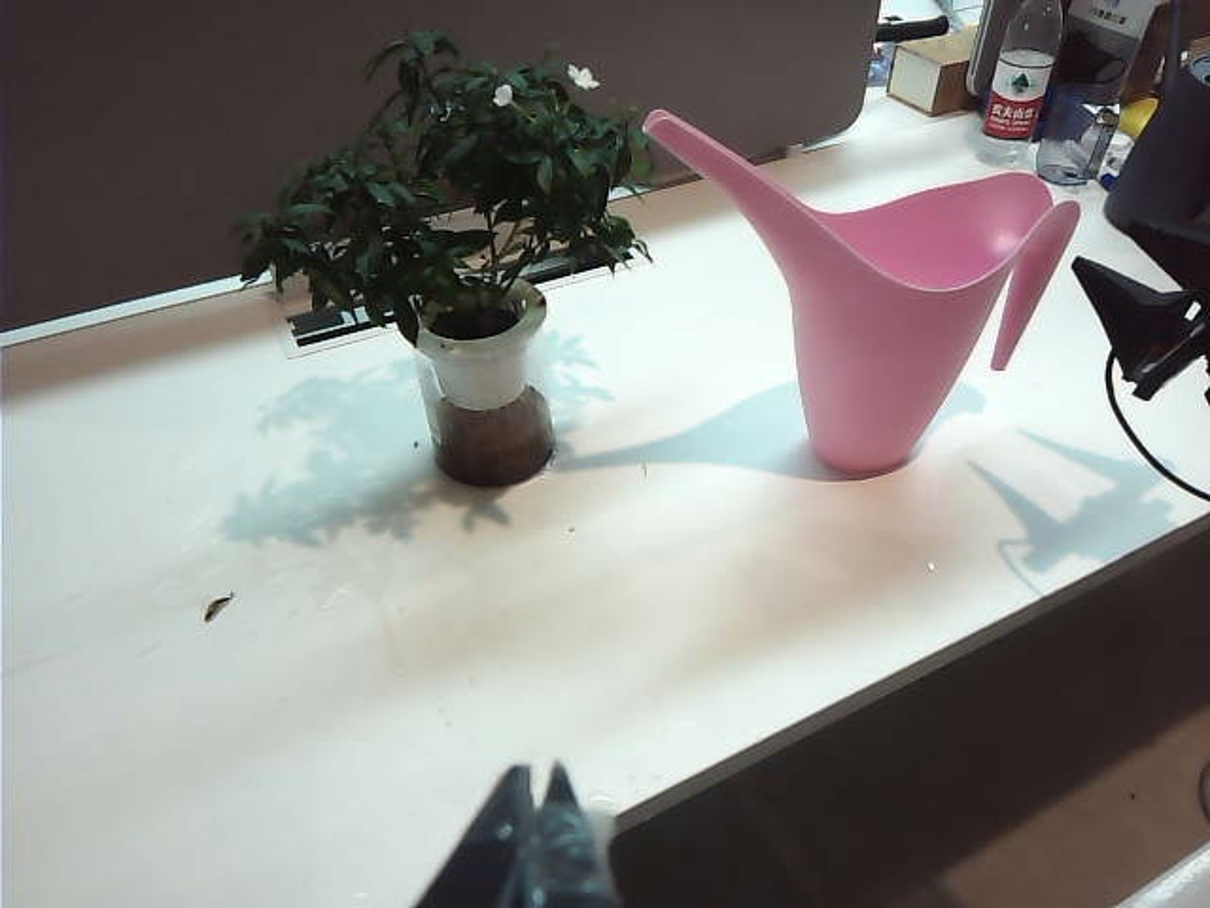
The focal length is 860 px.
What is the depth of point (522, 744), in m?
0.53
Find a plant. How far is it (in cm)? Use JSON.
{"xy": [484, 140], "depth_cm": 49.5}
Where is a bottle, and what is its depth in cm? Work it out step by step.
Location: (1035, 29)
Edge pixels: (995, 73), (1044, 87)
Apparent size = √((1044 - 995)² + (87 - 73)²) = 51 px
True size ≈ 6.2 cm
Depth = focal length · true size / apparent size = 860 · 6.2 / 51 = 104.5 cm
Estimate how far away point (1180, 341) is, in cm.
51.4
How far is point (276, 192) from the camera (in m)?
0.87
